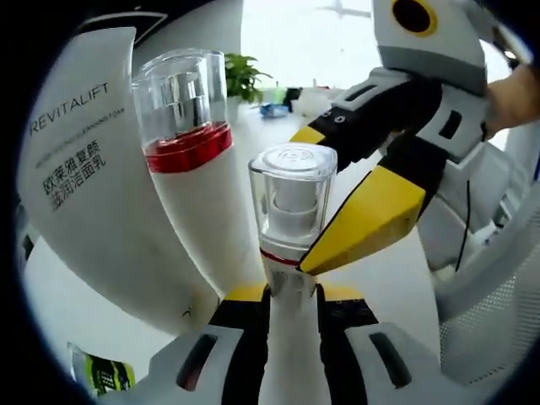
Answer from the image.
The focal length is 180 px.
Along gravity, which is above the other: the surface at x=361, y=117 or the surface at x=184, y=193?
The surface at x=361, y=117
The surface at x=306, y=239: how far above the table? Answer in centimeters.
9.5 cm
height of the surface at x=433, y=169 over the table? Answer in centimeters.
12.8 cm
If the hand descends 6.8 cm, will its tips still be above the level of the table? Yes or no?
No
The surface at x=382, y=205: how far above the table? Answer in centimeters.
11.6 cm
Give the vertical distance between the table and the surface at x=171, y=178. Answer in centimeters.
11.9 cm
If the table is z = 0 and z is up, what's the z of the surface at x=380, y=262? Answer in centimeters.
0.0 cm
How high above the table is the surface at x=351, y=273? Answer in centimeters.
0.0 cm
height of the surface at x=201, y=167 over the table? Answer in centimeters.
12.0 cm
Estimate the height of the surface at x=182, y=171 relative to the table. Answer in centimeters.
12.1 cm
